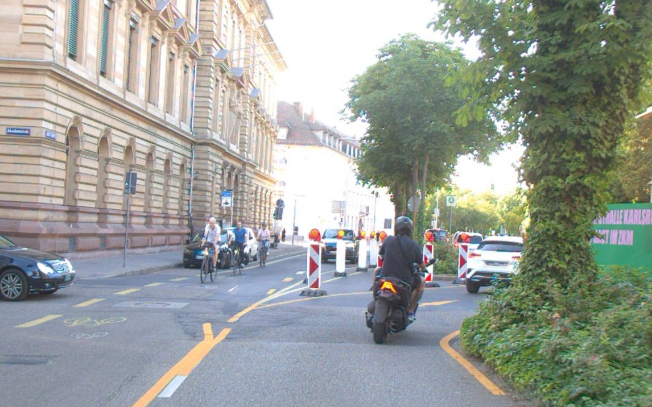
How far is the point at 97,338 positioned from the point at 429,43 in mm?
27930

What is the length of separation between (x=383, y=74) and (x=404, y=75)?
612 centimetres

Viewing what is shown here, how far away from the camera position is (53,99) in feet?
90.5

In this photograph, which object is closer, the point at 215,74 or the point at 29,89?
the point at 29,89

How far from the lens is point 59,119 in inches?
1113

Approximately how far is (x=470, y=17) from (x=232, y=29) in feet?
153

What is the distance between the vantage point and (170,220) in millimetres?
44308

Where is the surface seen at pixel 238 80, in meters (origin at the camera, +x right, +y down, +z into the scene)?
(-5.42, -7.27, 56.82)

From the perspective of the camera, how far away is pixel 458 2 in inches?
407

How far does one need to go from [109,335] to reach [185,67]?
35096 millimetres

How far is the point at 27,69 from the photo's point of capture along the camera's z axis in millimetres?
26956

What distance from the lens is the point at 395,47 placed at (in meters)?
39.0

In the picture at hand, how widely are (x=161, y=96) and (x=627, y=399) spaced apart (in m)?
37.3

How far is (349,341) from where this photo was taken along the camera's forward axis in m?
12.7

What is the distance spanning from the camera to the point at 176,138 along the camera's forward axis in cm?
4481

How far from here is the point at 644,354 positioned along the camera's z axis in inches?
306

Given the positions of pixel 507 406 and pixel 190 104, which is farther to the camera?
pixel 190 104

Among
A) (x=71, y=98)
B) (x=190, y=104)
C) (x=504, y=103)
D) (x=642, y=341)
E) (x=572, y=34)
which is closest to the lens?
(x=642, y=341)

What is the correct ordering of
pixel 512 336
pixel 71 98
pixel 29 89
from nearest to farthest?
1. pixel 512 336
2. pixel 29 89
3. pixel 71 98

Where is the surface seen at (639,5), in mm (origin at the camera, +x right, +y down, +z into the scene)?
(3652, -2201, 10929)

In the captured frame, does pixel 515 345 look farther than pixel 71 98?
No

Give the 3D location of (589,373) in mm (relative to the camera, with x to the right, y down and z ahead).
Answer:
(2064, 1279, 7286)

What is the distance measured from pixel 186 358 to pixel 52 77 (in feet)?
61.8
